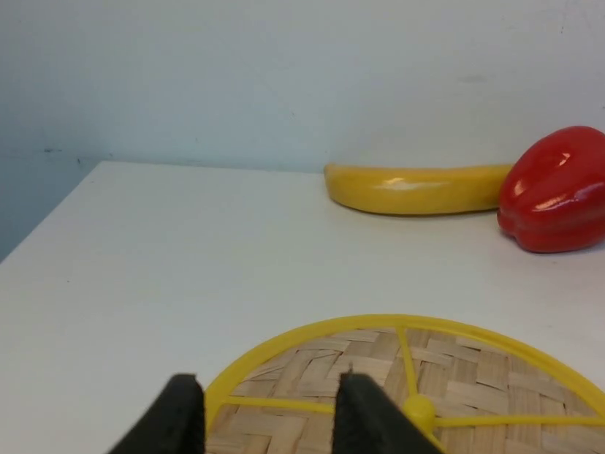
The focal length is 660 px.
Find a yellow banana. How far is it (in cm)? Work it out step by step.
Position in the image: (382, 191)
Opposite edges: (417, 169), (417, 214)
Apparent size = 214 - 169 = 45 px
Physical size ≈ 3.4 cm
Depth = focal length · physical size / apparent size = 660 · 3.4 / 45 = 49.9 cm
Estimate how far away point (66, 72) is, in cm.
58.5
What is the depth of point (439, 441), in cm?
30.8
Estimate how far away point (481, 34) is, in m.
0.50
